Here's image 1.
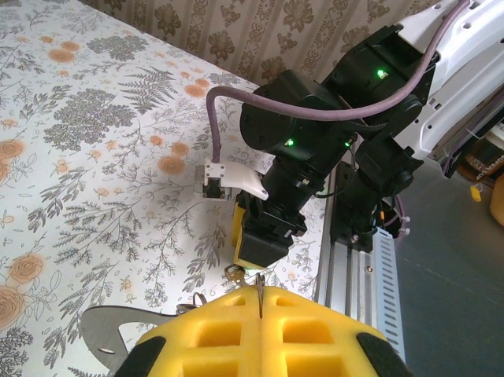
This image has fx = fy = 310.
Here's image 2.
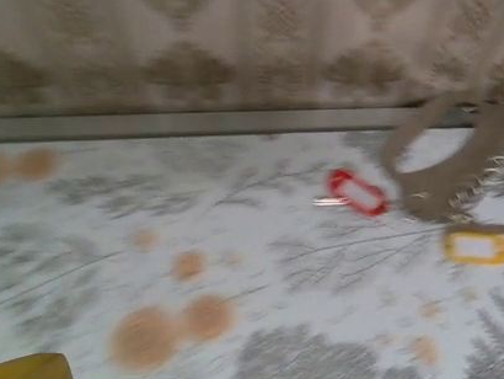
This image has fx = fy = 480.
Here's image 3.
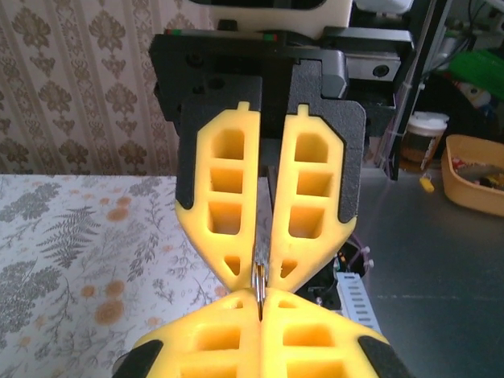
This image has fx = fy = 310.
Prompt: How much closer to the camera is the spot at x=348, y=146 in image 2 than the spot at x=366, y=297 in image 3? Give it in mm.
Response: 109 mm

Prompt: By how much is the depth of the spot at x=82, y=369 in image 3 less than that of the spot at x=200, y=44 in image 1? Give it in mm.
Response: 365 mm

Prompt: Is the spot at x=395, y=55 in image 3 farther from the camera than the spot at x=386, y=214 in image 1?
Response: no

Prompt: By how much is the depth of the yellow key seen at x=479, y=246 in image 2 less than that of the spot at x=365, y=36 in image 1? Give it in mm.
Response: 312 mm

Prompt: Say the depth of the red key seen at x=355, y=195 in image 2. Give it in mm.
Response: 355 mm

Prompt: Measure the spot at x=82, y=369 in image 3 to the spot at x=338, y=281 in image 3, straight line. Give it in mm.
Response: 379 mm

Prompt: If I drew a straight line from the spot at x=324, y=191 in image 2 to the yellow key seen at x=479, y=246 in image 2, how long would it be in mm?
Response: 120 mm

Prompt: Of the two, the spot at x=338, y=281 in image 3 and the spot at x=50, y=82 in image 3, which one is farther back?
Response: the spot at x=50, y=82 in image 3

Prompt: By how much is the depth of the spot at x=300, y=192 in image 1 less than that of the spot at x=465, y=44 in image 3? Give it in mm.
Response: 311 mm

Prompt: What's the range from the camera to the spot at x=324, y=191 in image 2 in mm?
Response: 359 mm

